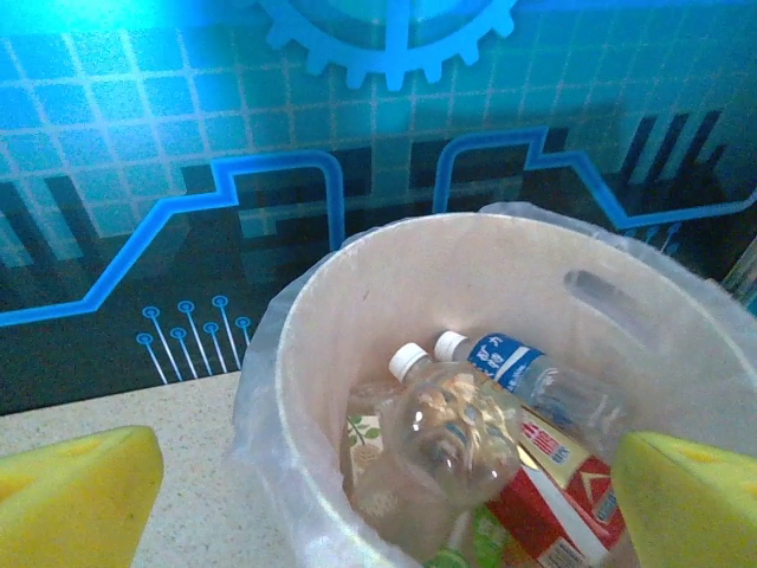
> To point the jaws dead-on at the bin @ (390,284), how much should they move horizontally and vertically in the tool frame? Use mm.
4 mm to the right and 94 mm down
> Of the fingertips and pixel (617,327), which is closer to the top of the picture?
pixel (617,327)
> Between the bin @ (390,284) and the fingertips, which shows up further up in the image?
the bin @ (390,284)
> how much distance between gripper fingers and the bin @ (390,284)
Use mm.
274 mm
